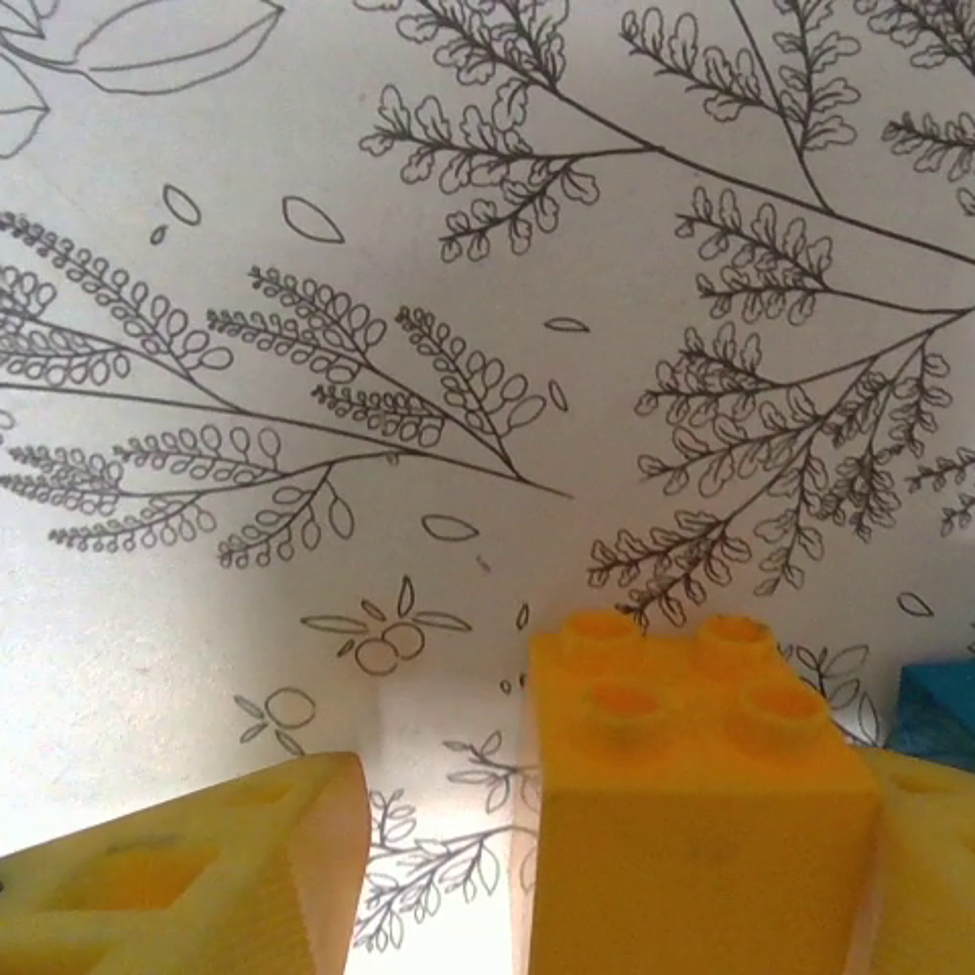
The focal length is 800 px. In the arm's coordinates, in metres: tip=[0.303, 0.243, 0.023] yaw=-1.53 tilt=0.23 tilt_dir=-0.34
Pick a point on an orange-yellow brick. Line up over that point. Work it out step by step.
Orange-yellow brick: pixel (709, 807)
Where the gripper would land: (592, 789)
Error right in the image ~ 0.007 m
Error up in the image ~ 0.012 m, after correcting for the viewing angle (in raw pixels, the point is below the landing spot)
Image right, in the arm's axes = (cos(yaw), sin(yaw)) = (cos(-1.53), sin(-1.53)) = (0.041, -0.999)
Image up, in the arm's axes = (-sin(yaw), cos(yaw)) = (0.999, 0.041)
Move = error right * image right + error up * image up = 0.007 * (0.041, -0.999) + 0.012 * (0.999, 0.041) = (0.012, -0.007) m
Goal = tip + move = (0.303, 0.243) + (0.012, -0.007) = (0.315, 0.236) m
Length of the move = sqrt(0.012**2 + (-0.007)**2) = 0.014 m
Lined up already (within 0.02 m)? 0.014 < 0.02, so yes
